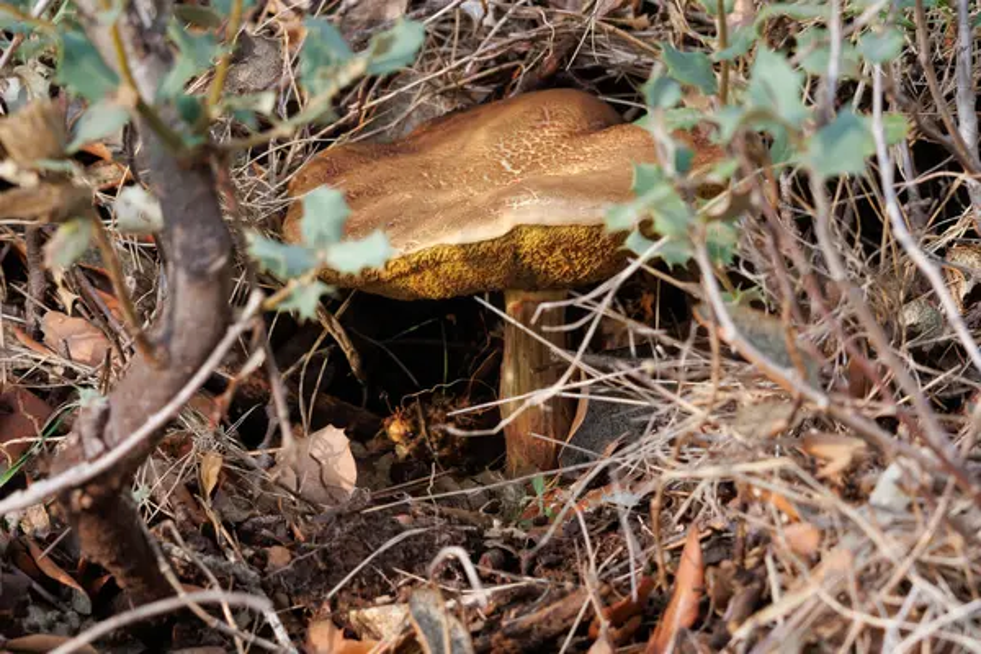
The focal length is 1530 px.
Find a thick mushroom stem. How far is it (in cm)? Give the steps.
Location: (533, 376)
Edges: (530, 291), (535, 471)
Size in pixels = √((535 − 530)² + (471 − 291)²) = 180 px
Physical size ≈ 5.8 cm
Depth = focal length × physical size / size in pixels = 1530 × 5.8 / 180 = 49.3 cm
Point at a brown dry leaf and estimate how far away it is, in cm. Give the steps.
Location: (319, 468)
Edges: (273, 468), (357, 466)
Size in pixels = √((357 − 273)² + (468 − 466)²) = 84 px
Physical size ≈ 2.5 cm
Depth = focal length × physical size / size in pixels = 1530 × 2.5 / 84 = 45.5 cm
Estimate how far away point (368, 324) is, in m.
0.540
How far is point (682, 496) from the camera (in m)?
0.403
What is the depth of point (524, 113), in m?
0.474
